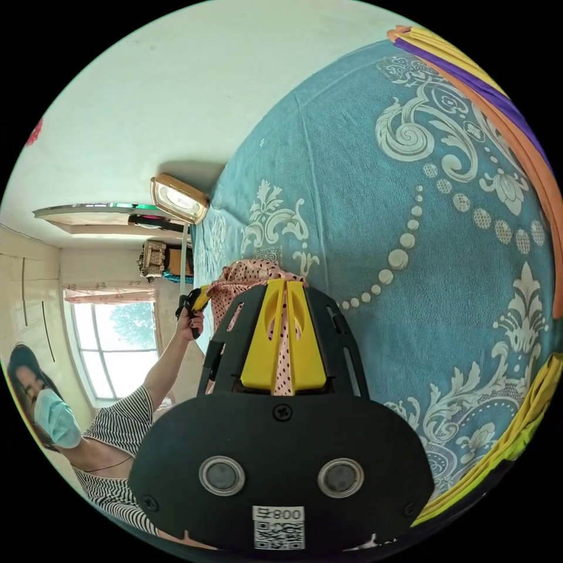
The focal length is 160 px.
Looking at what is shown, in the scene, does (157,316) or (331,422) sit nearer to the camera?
(331,422)

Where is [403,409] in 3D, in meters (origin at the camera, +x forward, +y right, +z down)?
(0.131, 0.151, 0.150)

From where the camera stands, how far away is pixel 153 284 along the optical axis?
2.971m

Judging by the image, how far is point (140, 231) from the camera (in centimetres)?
183.6

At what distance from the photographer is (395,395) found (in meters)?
0.145

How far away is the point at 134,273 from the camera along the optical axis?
2678mm

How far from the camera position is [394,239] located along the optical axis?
16.1cm

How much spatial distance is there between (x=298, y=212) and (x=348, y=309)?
20.0 centimetres

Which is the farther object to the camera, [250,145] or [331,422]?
[250,145]

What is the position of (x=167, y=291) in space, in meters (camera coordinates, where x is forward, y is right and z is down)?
(3.184, -2.540, 0.118)

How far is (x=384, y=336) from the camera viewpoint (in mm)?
169

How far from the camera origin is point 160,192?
0.809 metres

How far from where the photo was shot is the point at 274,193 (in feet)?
1.165

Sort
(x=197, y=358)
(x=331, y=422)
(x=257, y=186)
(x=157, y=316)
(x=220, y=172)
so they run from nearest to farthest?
(x=331, y=422) < (x=257, y=186) < (x=220, y=172) < (x=157, y=316) < (x=197, y=358)

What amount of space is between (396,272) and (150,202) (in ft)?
5.444

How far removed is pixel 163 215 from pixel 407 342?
5.715 feet

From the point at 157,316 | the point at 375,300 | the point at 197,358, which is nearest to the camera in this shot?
the point at 375,300

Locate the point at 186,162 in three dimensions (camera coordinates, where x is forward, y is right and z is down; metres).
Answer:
(0.634, -0.494, -0.654)

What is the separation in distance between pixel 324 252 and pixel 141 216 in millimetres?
1684

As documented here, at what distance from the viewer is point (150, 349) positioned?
122.74 inches

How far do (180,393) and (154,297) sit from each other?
2.606 metres

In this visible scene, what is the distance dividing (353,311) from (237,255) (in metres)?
0.424

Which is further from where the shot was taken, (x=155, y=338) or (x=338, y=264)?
(x=155, y=338)
